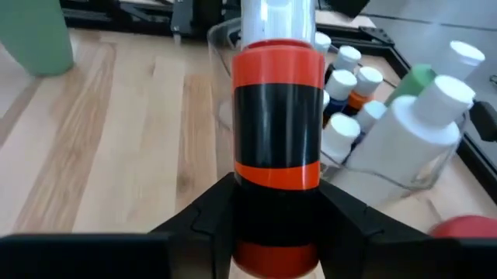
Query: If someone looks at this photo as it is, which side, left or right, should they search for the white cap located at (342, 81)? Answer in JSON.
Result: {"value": "right"}
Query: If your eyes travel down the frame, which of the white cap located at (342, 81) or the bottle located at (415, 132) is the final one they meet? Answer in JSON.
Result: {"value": "the bottle"}
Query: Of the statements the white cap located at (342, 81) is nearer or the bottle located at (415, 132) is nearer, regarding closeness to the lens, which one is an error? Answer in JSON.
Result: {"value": "the white cap is nearer"}
